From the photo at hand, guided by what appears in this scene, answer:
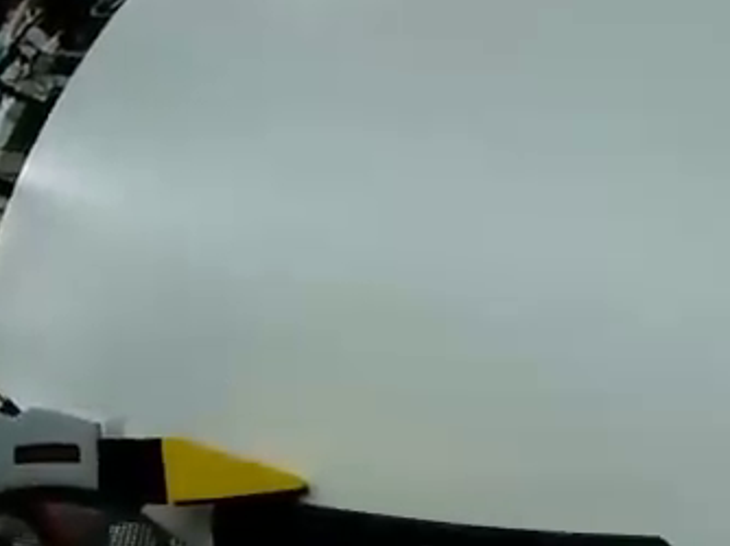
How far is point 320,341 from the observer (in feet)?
0.548

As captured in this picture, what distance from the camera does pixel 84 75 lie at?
582 millimetres

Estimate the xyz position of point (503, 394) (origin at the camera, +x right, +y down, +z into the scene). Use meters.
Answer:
(0.041, 0.035, 0.128)

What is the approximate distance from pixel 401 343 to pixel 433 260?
30 millimetres

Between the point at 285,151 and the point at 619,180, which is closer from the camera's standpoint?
the point at 619,180

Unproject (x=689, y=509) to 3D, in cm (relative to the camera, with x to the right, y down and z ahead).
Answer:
(8.8, 5.8, 8.9)

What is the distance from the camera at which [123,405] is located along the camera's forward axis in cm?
22.1

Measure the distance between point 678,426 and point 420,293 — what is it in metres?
0.092

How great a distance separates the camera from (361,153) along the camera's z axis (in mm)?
192

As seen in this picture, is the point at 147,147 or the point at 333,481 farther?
the point at 147,147

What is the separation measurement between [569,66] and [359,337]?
136 millimetres

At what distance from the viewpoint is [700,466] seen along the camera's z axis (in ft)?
0.302

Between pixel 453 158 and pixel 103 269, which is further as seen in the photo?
pixel 103 269

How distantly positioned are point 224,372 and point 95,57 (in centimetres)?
68.5

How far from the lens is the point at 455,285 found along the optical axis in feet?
0.488

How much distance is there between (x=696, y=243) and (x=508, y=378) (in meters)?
0.074

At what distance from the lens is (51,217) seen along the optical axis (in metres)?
0.400

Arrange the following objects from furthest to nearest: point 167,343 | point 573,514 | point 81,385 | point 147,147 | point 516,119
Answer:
1. point 147,147
2. point 81,385
3. point 167,343
4. point 516,119
5. point 573,514

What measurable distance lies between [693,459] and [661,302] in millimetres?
46

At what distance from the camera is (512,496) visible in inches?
4.51

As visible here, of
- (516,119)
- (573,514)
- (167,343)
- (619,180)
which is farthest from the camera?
(167,343)

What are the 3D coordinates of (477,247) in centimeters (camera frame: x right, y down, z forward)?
(3.7, -0.9, 15.0)

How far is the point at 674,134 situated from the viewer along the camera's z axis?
13.0 centimetres
